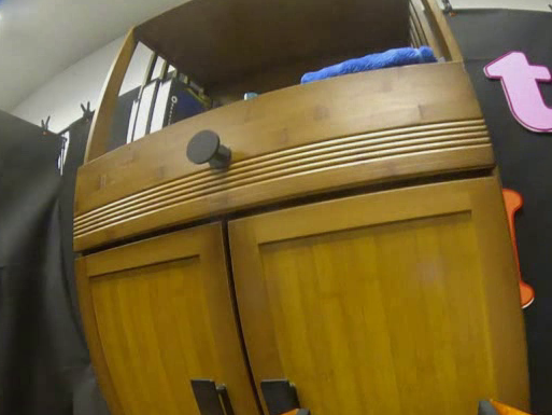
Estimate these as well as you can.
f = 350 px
The depth at point (x=495, y=66) is 76.2 cm.
The distance from the camera to point (x=279, y=15) is 70.3 cm.
From the camera's viewpoint, the closer of point (x=440, y=157) and point (x=347, y=132) is point (x=440, y=157).
The distance from point (x=451, y=316) to point (x=279, y=15) is 78.3 cm.
